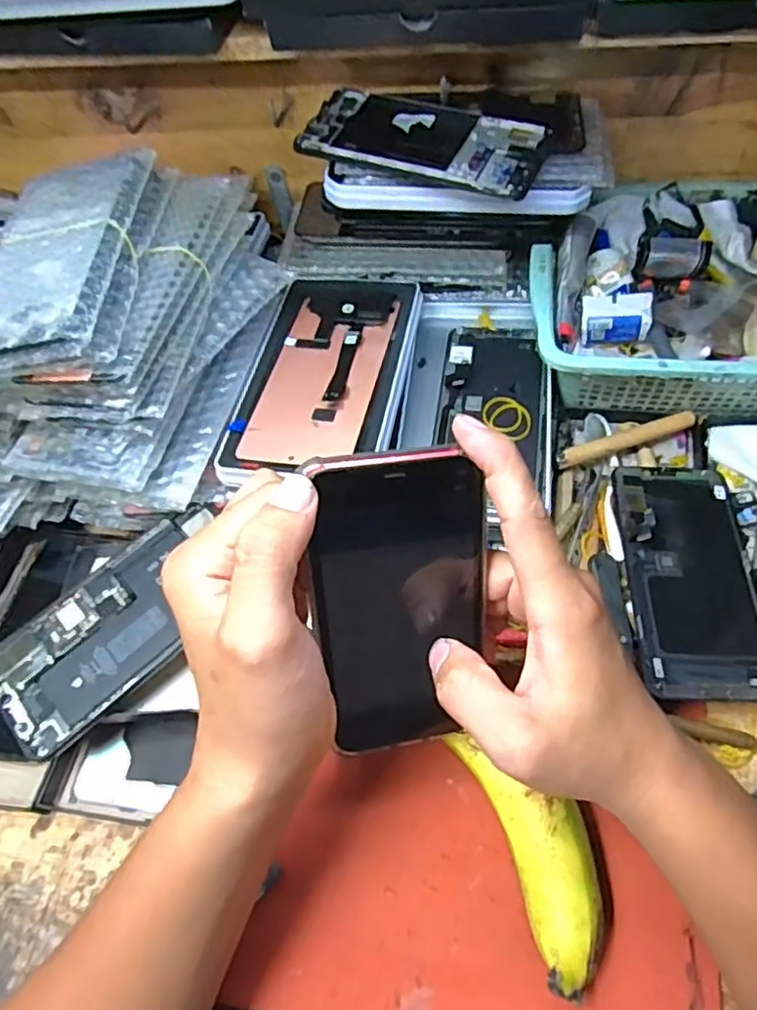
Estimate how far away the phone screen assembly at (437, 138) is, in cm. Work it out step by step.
Edges: (311, 118), (541, 164)
True size ≈ 15.1 cm
Size in pixels = sqrt((541 - 311)^2 + (164 - 118)^2) = 235 px
Focal length ≈ 640 px
Distance from the camera = focal length * true size / size in pixels = 640 * 15.1 / 235 = 41.1 cm
